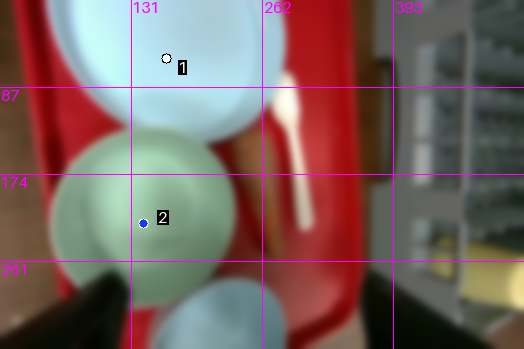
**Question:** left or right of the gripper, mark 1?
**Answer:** left

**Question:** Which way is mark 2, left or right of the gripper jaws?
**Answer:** left

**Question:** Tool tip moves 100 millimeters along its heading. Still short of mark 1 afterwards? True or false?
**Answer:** true

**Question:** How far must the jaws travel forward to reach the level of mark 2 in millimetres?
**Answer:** about 133 millimeters

